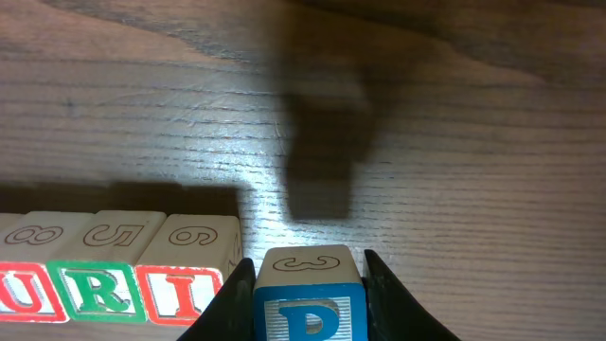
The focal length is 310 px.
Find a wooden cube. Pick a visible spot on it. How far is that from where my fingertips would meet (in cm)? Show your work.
Where the fingertips would meet: at (299, 281), depth ≈ 9.5 cm
Wooden cube: at (91, 273), depth ≈ 10.4 cm
Ahead = object depth − fingertip depth = 10.4 − 9.5 = 0.9 cm
Right of the fingertips ≈ -7.1 cm
Down from the fingertips ≈ 0.1 cm
Total distance = √(ahead² + right² + down²) = √(0.9² + (-7.1)² + 0.1²) = 7.2 cm
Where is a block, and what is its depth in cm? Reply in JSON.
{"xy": [192, 255], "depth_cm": 10.7}
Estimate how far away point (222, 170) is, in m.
0.119
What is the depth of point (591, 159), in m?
0.114
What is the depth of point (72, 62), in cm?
10.3
